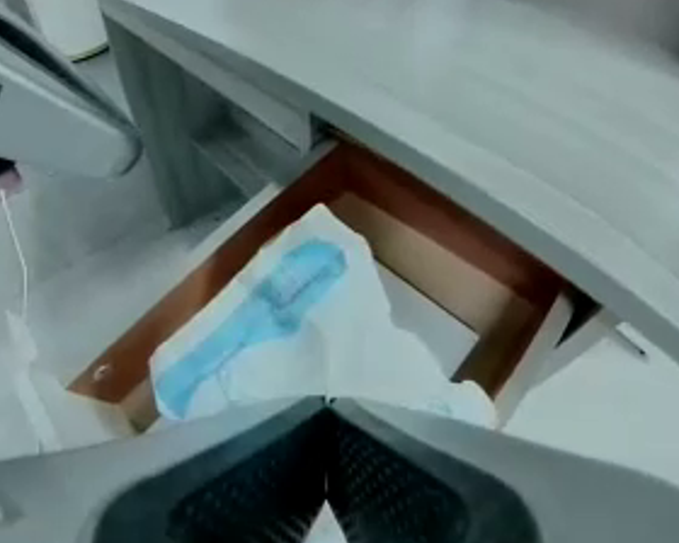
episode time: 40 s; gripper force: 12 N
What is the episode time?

40 s

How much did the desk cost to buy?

The photo can't show what the desk cost, so I can't tell.

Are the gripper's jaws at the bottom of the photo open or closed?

The gripper looks closed, with its jaws meeting at the tips.

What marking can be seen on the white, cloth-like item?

A long blue patch

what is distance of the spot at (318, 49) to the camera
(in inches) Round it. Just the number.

7

